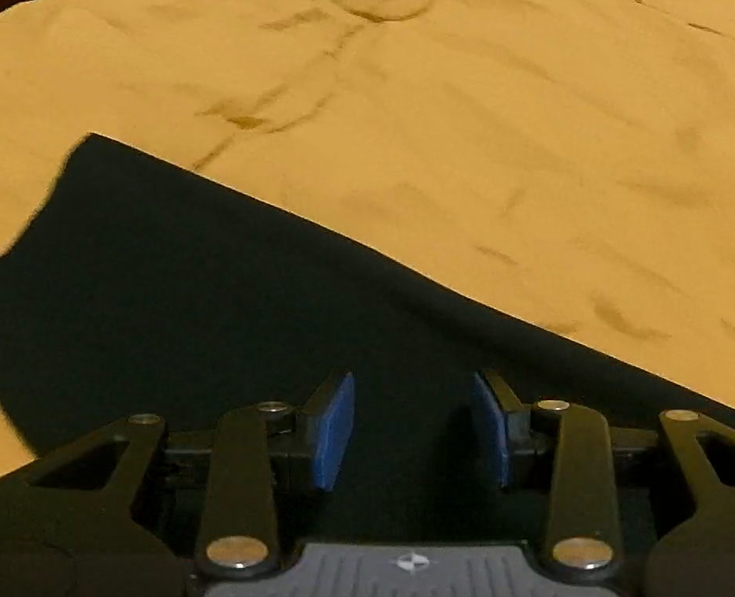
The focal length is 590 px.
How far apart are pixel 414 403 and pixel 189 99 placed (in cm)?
19.2

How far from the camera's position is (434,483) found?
0.517ft

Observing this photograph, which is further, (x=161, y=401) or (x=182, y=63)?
(x=182, y=63)

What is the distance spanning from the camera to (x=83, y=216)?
211 millimetres

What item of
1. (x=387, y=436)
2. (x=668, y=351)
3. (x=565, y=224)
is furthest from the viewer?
(x=565, y=224)

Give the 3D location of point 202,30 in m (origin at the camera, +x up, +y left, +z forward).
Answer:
(0.148, 0.095, 0.299)

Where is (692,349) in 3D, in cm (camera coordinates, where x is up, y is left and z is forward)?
(-2.3, -13.3, 21.7)

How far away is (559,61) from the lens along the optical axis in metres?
0.32

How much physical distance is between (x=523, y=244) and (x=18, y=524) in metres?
0.22

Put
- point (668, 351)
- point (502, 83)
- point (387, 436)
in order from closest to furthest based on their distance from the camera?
point (387, 436)
point (668, 351)
point (502, 83)

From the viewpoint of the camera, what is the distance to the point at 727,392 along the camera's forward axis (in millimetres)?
204

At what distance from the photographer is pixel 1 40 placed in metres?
0.28

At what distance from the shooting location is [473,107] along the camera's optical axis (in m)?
0.29

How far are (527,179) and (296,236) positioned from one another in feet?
0.41

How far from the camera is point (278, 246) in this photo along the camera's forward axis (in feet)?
0.65

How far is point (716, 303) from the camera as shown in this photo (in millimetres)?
229

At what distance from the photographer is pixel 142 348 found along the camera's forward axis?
6.92 inches

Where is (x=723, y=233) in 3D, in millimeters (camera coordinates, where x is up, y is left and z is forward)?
(29, -175, 252)

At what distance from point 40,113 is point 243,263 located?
0.523ft

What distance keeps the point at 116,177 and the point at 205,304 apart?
81 mm

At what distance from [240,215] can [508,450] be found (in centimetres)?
13.3

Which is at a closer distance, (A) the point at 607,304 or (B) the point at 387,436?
(B) the point at 387,436

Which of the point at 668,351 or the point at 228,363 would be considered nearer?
the point at 228,363
